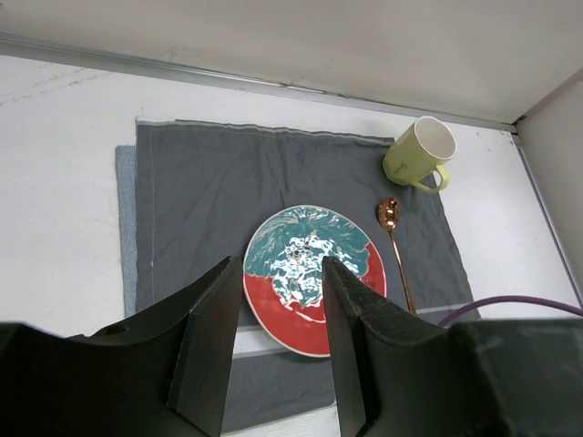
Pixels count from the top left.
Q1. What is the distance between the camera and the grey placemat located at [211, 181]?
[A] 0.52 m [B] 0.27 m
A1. A

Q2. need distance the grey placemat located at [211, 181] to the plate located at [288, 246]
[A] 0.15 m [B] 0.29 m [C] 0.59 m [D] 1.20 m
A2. A

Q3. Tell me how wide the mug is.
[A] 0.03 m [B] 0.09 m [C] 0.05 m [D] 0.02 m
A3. B

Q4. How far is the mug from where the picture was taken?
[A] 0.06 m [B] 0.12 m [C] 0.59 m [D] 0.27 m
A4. C

